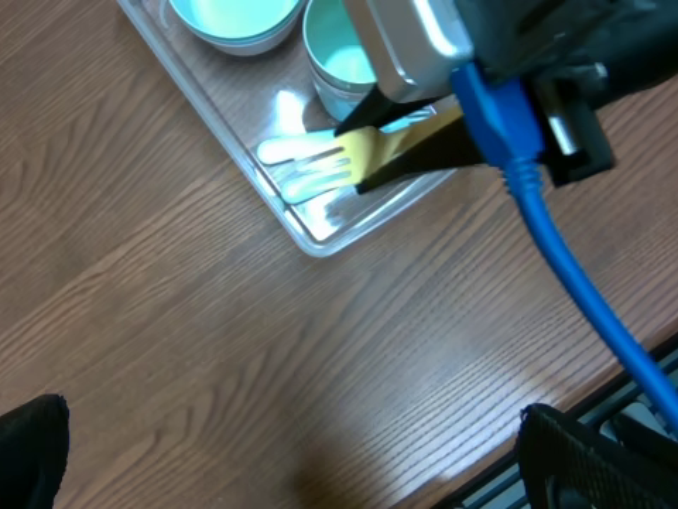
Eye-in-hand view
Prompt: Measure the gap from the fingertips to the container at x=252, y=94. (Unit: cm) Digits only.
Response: 38.2

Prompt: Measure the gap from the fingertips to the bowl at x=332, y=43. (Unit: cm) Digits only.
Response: 32.5

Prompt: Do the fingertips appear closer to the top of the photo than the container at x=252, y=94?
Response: no

